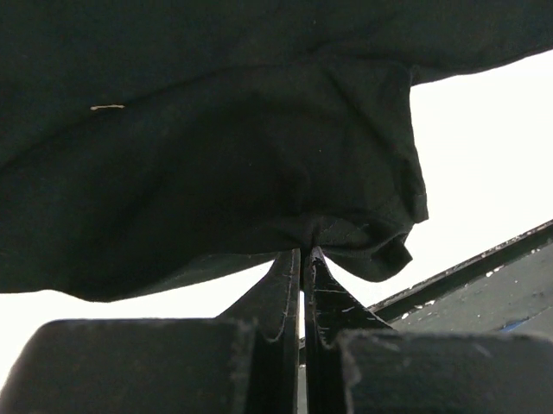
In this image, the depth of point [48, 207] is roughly 0.16 m.
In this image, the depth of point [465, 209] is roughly 0.25 m.
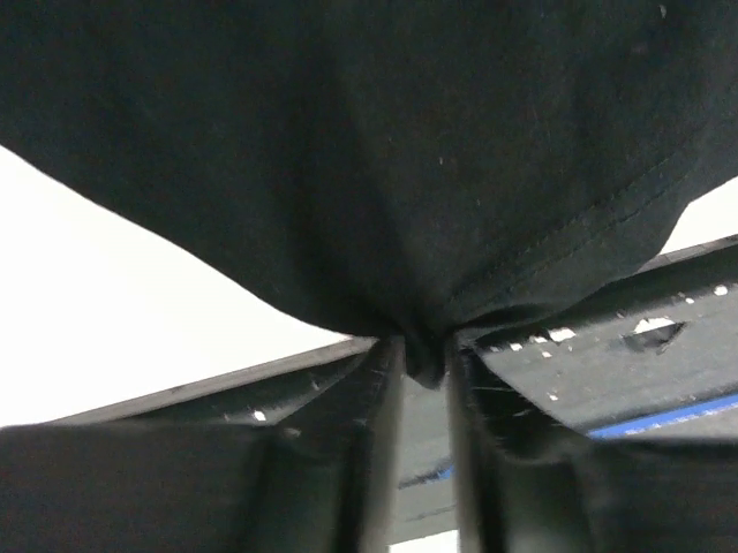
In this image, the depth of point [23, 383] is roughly 0.15 m.
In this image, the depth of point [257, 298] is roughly 0.13 m.
